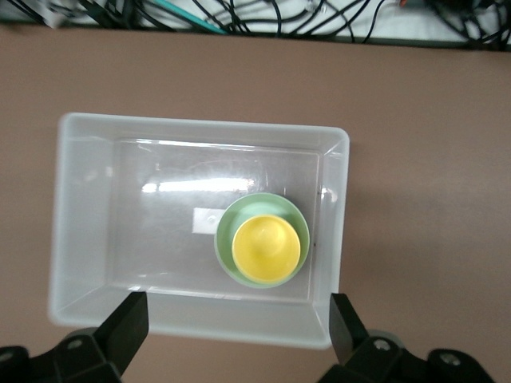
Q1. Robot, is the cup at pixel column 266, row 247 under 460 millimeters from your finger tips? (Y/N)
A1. Y

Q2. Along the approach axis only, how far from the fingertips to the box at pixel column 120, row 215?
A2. 10.9 inches

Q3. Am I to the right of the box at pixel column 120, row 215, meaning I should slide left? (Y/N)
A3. Y

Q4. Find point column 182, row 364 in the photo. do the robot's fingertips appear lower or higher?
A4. higher

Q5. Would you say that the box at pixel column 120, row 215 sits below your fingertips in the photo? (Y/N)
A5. N

